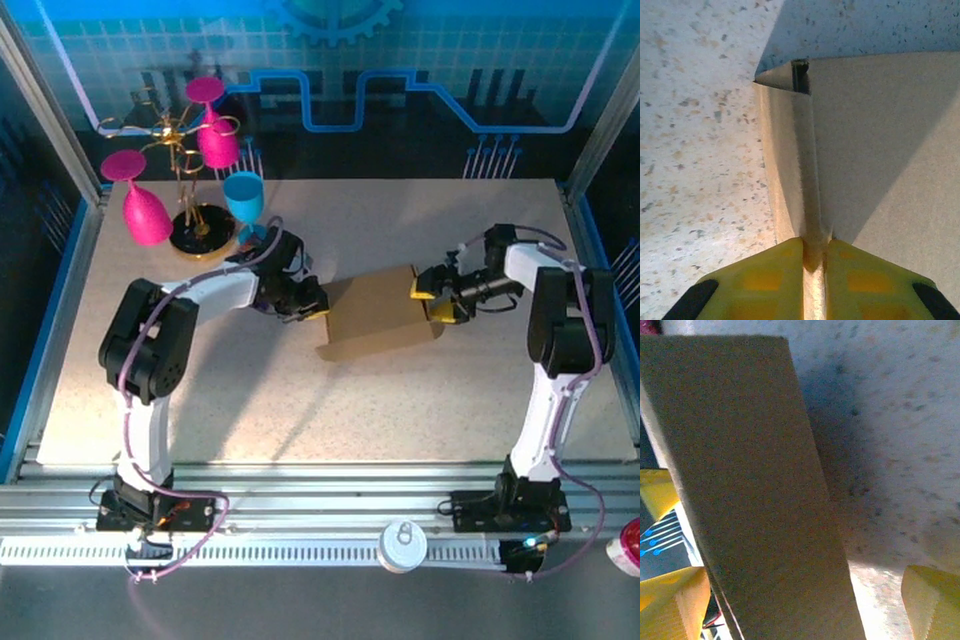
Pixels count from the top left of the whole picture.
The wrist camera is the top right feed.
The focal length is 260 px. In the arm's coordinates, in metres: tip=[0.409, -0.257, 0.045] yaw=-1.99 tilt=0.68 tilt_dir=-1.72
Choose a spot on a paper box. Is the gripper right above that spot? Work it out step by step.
Paper box: at (911, 160)
Where the gripper would land: (778, 224)
Offset right in the image ≈ 0.041 m
Offset up in the image ≈ 0.030 m
Image right, in the arm's axes = (cos(yaw), sin(yaw)) = (cos(-1.99), sin(-1.99)) = (-0.407, -0.913)
Image up, in the arm's axes = (-sin(yaw), cos(yaw)) = (0.913, -0.407)
Move = offset right × image right + offset up × image up = 0.041 × (-0.407, -0.913) + 0.030 × (0.913, -0.407) = (0.011, -0.050) m
Goal = tip + move = (0.409, -0.257) + (0.011, -0.050) = (0.420, -0.307) m
Distance to move = √(0.011² + (-0.050)²) = 0.051 m
Lined up (within 0.02 m)? 0.051 ≥ 0.02, so no
